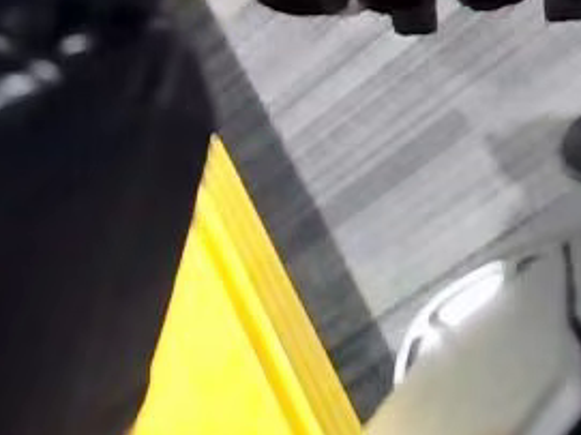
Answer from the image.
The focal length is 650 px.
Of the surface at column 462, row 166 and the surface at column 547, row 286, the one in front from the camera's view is the surface at column 547, row 286.
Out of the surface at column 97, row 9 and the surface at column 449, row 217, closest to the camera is the surface at column 97, row 9.
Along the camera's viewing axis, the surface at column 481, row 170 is 585 mm out.
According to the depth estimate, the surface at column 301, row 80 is 663 mm from the camera.
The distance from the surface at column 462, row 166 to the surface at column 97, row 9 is 573 mm.
